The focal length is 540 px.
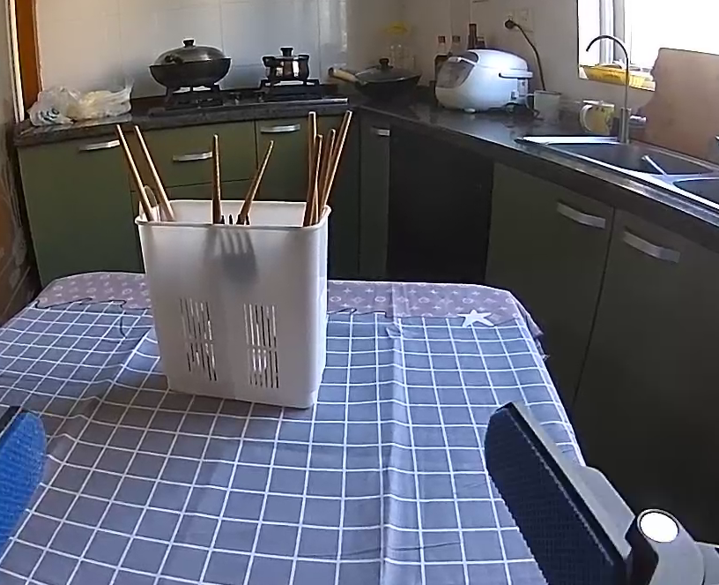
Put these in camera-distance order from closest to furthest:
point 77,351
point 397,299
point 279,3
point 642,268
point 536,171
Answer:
point 77,351 → point 397,299 → point 642,268 → point 536,171 → point 279,3

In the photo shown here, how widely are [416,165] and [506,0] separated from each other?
82.3 cm

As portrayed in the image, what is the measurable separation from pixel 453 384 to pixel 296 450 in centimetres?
15.7

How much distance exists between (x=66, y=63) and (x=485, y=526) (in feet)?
7.69

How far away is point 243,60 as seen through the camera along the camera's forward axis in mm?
2192

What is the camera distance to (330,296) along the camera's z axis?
628mm

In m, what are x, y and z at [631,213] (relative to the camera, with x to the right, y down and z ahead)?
(0.459, -0.123, 0.819)

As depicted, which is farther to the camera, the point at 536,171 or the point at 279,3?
the point at 279,3

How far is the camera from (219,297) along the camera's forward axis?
39.3 cm

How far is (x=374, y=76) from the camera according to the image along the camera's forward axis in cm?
204.8

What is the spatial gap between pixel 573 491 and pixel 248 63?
2414mm

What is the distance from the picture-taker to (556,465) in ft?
0.29

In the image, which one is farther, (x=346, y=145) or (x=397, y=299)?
(x=346, y=145)

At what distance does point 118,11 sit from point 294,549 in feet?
7.58

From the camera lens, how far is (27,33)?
1.71 metres

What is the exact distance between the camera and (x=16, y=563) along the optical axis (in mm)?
256

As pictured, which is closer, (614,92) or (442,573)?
(442,573)

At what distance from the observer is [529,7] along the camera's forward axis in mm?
1674

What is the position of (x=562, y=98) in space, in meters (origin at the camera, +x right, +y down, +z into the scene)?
(0.686, -0.612, 1.614)

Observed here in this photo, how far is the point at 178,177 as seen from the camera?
1801 millimetres

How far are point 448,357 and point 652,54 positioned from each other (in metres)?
1.38

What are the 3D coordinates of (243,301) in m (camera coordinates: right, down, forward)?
(-0.084, 0.007, 0.391)

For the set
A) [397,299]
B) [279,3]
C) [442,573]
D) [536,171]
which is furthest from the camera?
[279,3]
